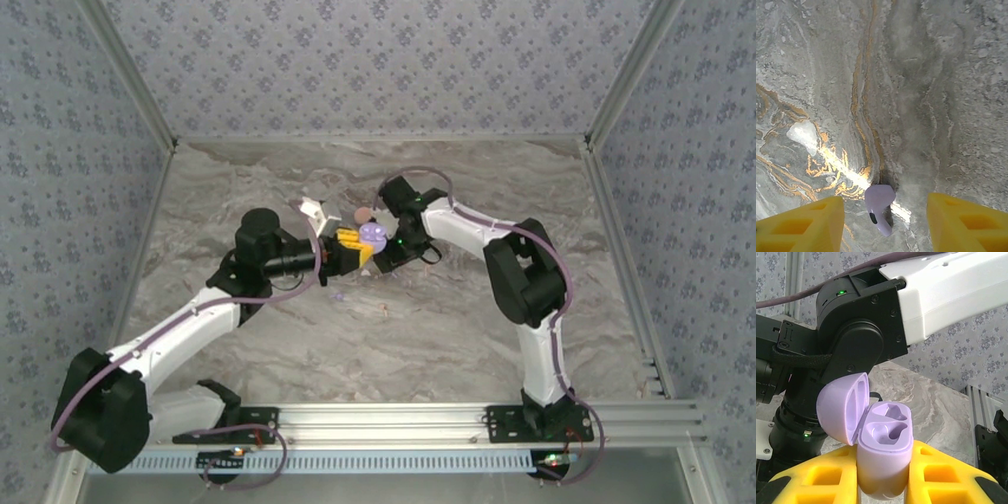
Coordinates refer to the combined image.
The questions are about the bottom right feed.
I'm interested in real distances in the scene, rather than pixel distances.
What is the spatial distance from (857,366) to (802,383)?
5.6cm

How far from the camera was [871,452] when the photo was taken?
0.222 ft

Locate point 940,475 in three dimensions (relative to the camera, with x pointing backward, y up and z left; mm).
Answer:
(-72, -34, -20)

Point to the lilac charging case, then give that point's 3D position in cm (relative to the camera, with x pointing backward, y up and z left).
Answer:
(885,459), at (-6.7, -2.7, -0.1)

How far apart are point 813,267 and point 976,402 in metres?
0.72

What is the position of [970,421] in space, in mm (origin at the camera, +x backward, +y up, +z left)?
(-567, -121, -243)

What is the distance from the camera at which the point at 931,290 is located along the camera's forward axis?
15.4 centimetres

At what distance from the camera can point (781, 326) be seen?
176 millimetres

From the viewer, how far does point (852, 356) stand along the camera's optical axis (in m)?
0.15

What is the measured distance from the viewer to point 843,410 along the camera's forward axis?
7.6 centimetres

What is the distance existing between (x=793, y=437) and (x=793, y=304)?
0.73 m

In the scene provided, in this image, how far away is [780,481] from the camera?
62 mm

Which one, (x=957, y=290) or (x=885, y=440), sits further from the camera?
(x=957, y=290)

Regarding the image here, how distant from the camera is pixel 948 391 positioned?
66.4 centimetres

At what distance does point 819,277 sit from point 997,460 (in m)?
0.77

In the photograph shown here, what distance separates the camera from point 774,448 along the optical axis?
0.672 ft

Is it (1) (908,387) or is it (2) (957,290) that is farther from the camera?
(1) (908,387)
